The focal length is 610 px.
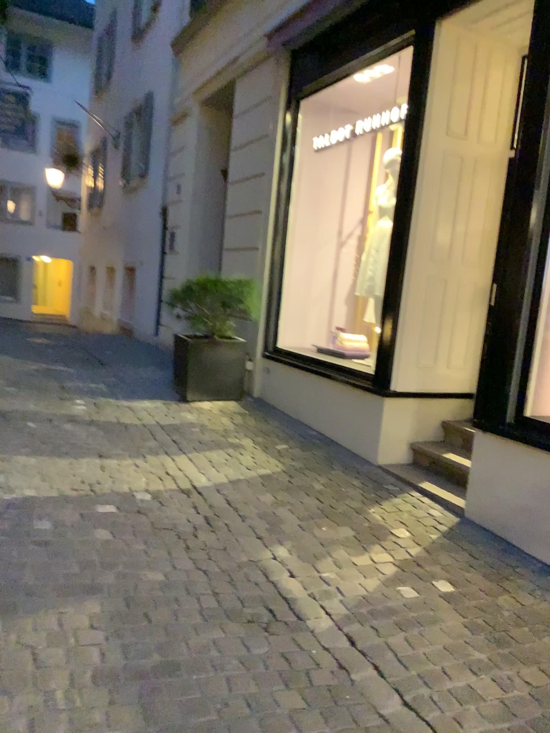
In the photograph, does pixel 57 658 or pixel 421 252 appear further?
pixel 421 252

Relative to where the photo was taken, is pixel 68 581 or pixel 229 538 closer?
pixel 68 581

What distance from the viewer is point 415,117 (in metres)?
4.25

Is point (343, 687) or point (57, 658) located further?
point (343, 687)

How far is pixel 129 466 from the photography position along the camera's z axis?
12.6ft

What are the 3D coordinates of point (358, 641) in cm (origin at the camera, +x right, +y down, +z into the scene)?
(32, 109, 234)

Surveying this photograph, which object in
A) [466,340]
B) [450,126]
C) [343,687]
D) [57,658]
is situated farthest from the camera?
[466,340]

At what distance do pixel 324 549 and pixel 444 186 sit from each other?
9.09 ft

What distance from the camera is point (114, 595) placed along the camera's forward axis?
7.72 feet

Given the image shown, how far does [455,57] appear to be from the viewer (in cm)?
428

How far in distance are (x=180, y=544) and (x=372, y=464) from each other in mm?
1923

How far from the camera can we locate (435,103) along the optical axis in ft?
14.0

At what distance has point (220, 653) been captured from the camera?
2131mm

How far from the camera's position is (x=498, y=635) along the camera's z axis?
2445 mm

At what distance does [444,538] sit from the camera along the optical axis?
10.8ft

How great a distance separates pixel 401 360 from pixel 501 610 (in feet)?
6.95

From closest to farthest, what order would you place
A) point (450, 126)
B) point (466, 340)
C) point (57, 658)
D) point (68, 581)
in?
point (57, 658)
point (68, 581)
point (450, 126)
point (466, 340)

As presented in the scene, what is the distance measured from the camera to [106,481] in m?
3.54

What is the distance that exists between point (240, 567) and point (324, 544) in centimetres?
53

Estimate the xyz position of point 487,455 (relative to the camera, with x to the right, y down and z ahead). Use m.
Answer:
(1.21, 0.55, 3.45)

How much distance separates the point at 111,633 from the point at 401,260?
313cm

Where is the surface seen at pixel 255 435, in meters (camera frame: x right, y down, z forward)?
(-0.16, 0.63, 4.98)

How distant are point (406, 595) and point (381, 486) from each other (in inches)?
51.7
